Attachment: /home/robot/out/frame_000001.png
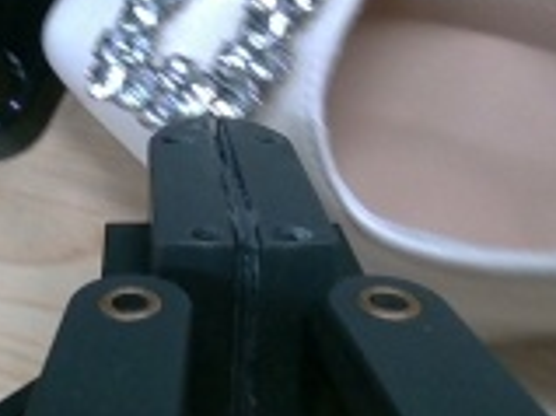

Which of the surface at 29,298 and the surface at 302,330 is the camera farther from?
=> the surface at 29,298
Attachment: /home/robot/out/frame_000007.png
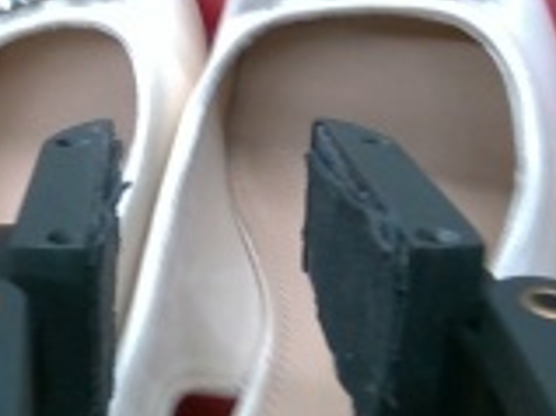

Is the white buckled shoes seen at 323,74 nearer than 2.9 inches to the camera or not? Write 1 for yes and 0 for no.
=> 0
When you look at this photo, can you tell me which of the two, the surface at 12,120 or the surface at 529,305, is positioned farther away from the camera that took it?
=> the surface at 12,120
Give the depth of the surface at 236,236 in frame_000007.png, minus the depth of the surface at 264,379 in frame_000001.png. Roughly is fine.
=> 3 inches
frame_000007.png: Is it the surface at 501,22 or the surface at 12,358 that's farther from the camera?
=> the surface at 501,22
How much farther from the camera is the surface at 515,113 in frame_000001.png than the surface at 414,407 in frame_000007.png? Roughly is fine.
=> 3 inches
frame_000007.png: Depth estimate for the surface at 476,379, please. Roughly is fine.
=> approx. 3 inches
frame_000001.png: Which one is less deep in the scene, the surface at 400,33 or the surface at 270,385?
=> the surface at 270,385
